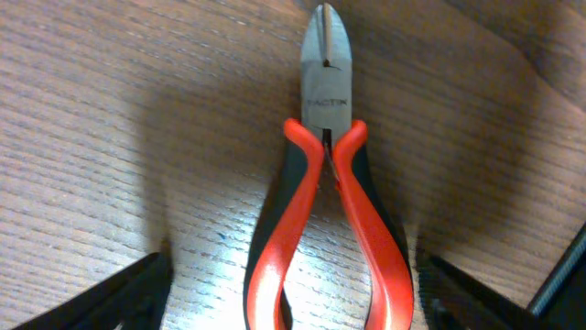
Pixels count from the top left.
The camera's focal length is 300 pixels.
Prompt: Can you tell how far the point at (309, 222) is from the camera? A rough figure will do. Use a full sentence.
Response: Measured from the camera, the point at (309, 222) is 0.09 m away.

Prompt: distance camera the point at (423, 88)
A rough figure will do. Use a full sentence.
Response: The camera sees the point at (423, 88) at a depth of 0.08 m.

Prompt: Estimate the camera's range to the red-handled pliers at pixel (326, 101). A rough figure will do. Use a full sentence.
Response: The depth of the red-handled pliers at pixel (326, 101) is 0.08 m.

Prompt: Let me know whether the point at (55, 281) is farther from the camera than 0.18 m.
Response: no

Prompt: How far away does the point at (20, 196) sit from the point where this was shot? A rough figure will do. Use a full sentence.
Response: The camera's distance to the point at (20, 196) comes out to 0.09 m.

Prompt: What distance separates the point at (435, 153) from the red-handled pliers at pixel (326, 101)? A rough figure will do. Use a full sentence.
Response: The point at (435, 153) and the red-handled pliers at pixel (326, 101) sit about 0.04 m from each other.

